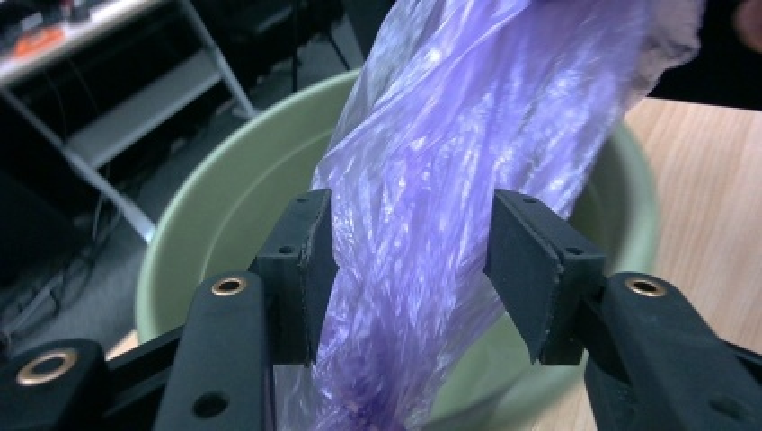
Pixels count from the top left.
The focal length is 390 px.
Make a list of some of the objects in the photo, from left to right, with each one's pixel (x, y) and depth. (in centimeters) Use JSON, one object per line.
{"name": "white metal desk", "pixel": [106, 137], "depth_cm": 162.0}
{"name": "green bin", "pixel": [220, 218], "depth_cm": 22.9}

